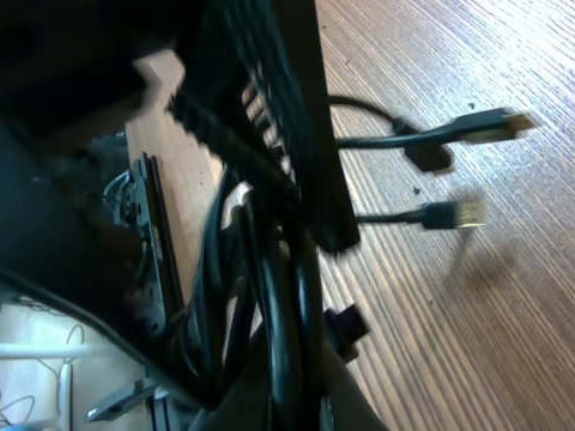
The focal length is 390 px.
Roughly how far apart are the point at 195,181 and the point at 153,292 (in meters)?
0.128

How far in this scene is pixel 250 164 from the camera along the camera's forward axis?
0.350ft

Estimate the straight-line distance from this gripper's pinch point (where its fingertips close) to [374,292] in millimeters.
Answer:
175

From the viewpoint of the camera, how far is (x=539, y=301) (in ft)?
0.647

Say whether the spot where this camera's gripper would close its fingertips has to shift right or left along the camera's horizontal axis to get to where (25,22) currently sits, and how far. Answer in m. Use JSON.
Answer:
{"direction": "left", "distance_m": 0.048}

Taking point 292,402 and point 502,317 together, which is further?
point 502,317

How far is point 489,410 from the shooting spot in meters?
0.200

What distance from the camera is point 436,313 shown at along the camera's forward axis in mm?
230

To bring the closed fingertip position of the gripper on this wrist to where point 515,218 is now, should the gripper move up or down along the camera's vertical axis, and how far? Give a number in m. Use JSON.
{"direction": "up", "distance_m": 0.033}

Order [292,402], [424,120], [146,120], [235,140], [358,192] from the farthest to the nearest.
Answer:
1. [146,120]
2. [358,192]
3. [424,120]
4. [235,140]
5. [292,402]

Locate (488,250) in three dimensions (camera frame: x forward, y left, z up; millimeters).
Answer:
(220, -116, -20)

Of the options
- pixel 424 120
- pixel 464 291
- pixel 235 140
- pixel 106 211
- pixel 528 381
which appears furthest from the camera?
pixel 106 211

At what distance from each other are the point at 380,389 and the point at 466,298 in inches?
3.11

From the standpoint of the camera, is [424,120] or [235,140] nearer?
[235,140]

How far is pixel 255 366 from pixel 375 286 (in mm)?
198

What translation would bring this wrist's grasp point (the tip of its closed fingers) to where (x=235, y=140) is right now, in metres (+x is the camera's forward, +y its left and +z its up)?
(0.015, 0.017, 0.056)

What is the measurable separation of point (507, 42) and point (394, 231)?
14.1cm

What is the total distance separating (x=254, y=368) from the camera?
7.5 cm

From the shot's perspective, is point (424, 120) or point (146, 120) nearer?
point (424, 120)

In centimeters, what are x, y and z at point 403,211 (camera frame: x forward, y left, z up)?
(26.1, -7.9, 0.3)

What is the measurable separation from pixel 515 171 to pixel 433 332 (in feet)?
0.347

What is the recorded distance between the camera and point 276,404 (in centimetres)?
6.9

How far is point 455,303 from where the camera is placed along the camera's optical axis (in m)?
0.224

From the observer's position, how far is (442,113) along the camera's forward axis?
259mm

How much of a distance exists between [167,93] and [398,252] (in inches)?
16.45

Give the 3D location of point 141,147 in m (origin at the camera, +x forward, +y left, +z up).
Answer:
(0.551, 0.204, 0.095)

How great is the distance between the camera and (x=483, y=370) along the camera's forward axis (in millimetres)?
206
